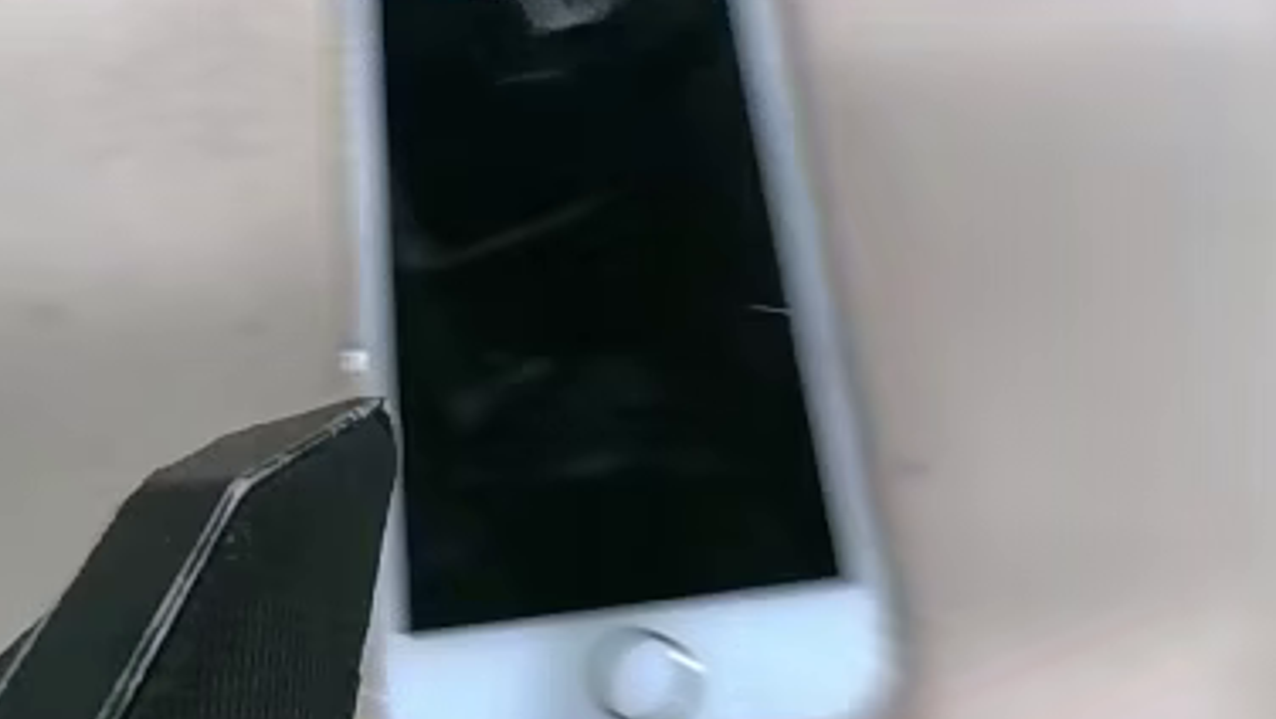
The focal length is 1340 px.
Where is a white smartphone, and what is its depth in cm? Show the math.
Location: (639, 568)
Endpoints: (363, 339), (838, 318)
Size in pixels = sqrt((838 - 363)^2 + (339 - 318)^2) = 475 px
Physical size ≈ 5.8 cm
Depth = focal length * physical size / size in pixels = 1340 * 5.8 / 475 = 16.4 cm
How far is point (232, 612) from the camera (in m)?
0.072
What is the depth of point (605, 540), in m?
0.152
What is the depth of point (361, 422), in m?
0.095
